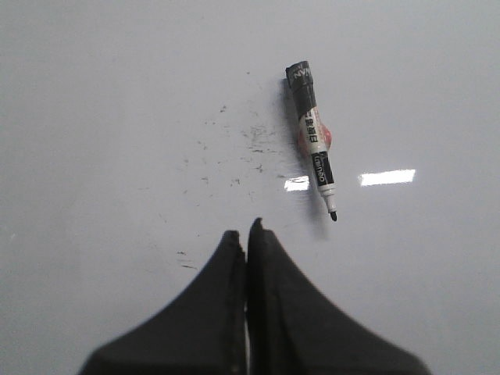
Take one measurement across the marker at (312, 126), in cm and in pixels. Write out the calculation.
Actual span ≈ 13.7 cm
Opposite edges: (296, 63), (336, 220)
Apparent span = √((336 - 296)² + (220 - 63)²) = 162 px
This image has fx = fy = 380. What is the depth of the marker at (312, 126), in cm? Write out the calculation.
Distance = focal length × actual span / apparent span = 380 × 13.7 / 162 = 32.1 cm
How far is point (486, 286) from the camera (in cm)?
33.3
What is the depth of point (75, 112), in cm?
35.3
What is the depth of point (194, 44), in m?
0.36
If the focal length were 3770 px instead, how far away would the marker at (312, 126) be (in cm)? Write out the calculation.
Distance = focal length × actual span / apparent span = 3770 × 13.7 / 162 = 318.8 cm
